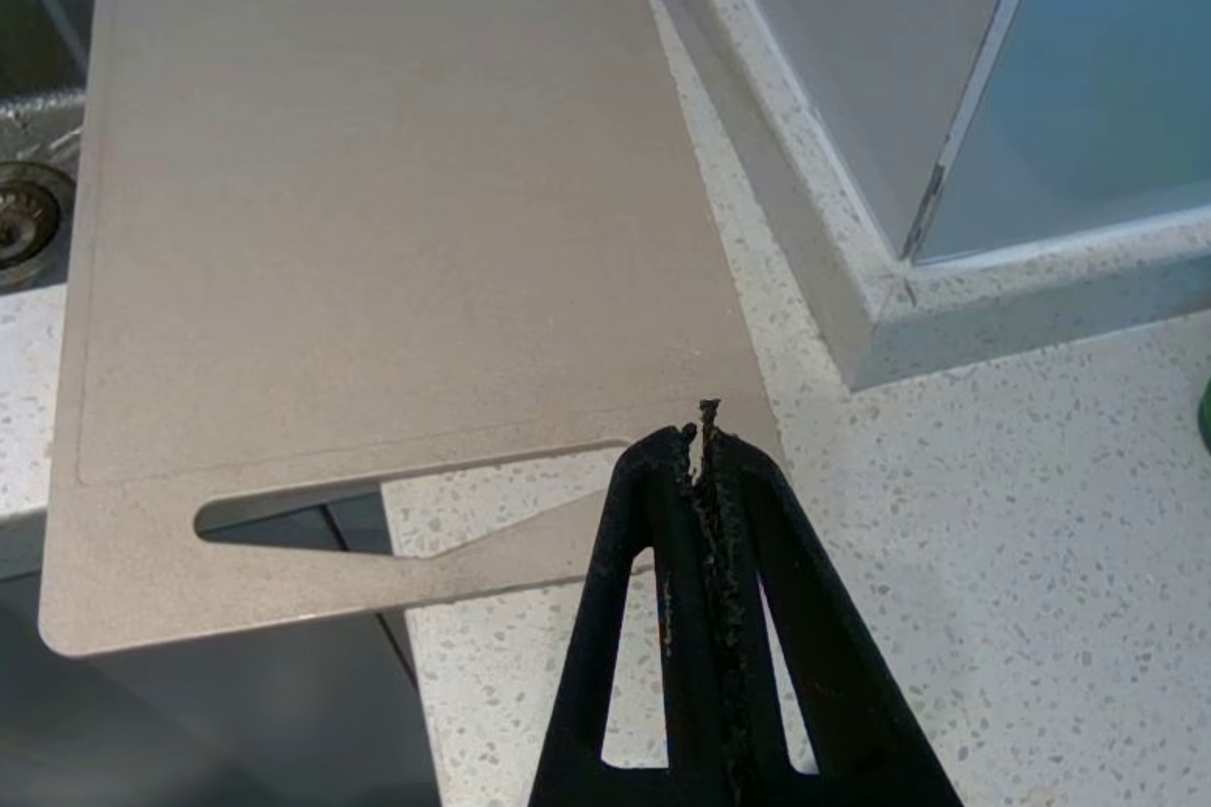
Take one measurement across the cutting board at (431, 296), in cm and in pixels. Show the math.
Actual span: about 25.3 cm
Opposite edges: (67, 296), (736, 296)
Apparent span = 736 - 67 = 669 px
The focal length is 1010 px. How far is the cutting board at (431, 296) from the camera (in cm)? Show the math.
Distance = focal length * actual span / apparent span = 1010 * 25.3 / 669 = 38.2 cm
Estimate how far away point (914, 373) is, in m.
0.360
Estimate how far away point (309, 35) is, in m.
0.440
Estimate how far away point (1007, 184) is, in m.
0.302
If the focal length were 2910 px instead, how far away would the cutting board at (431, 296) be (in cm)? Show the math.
Distance = focal length * actual span / apparent span = 2910 * 25.3 / 669 = 110.0 cm
